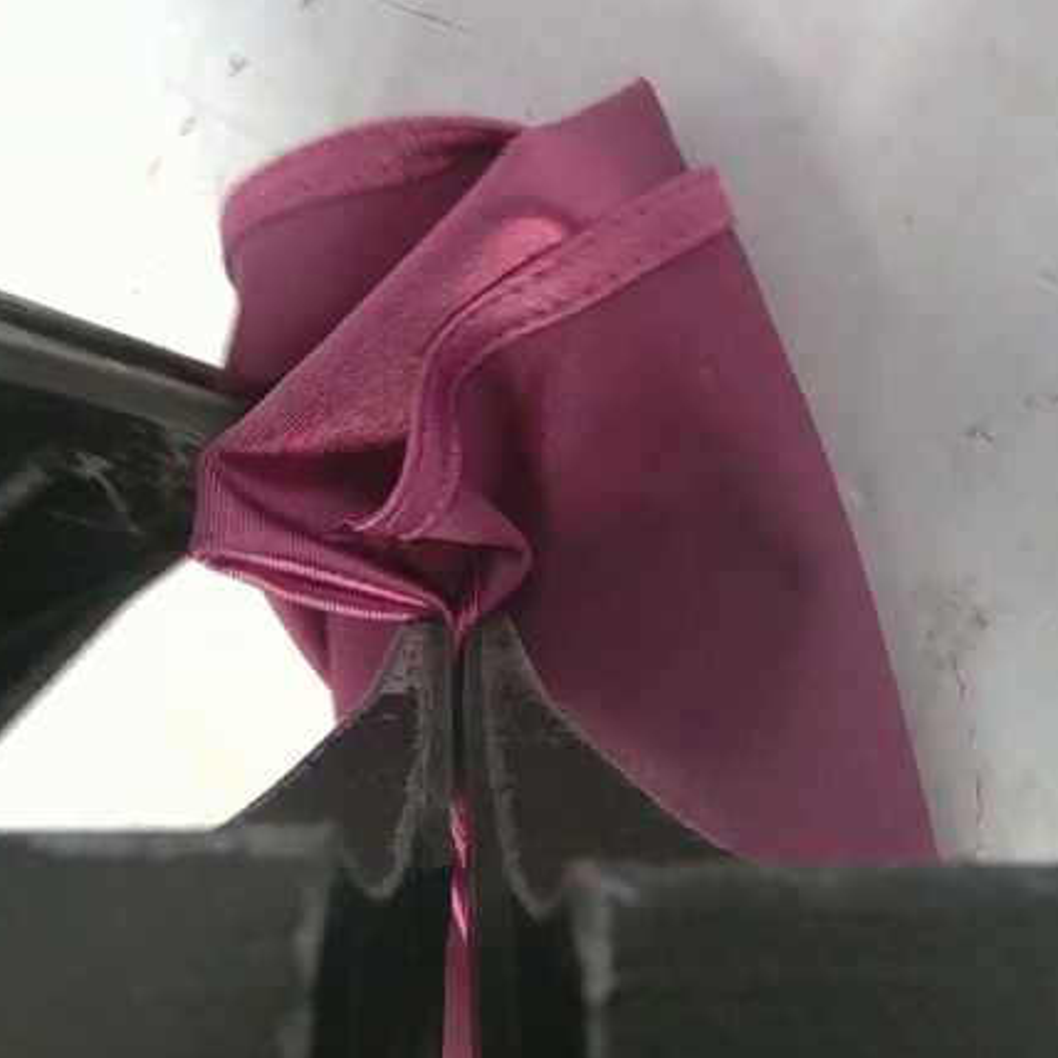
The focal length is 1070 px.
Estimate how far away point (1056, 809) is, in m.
0.131
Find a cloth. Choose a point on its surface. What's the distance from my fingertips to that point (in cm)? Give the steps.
Where the fingertips would meet: pixel (460, 633), depth ≈ 14.9 cm
Cloth: pixel (525, 443), depth ≈ 13.2 cm
Forward = object depth - fingertip depth = 13.2 - 14.9 = -1.7 cm
Right of the fingertips ≈ 0.8 cm
Down from the fingertips ≈ -2.5 cm
Total distance = √(forward² + right² + down²) = √((-1.7)² + 0.8² + (-2.5)²) = 3.1 cm
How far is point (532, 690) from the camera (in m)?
0.113
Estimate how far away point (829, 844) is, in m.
0.132
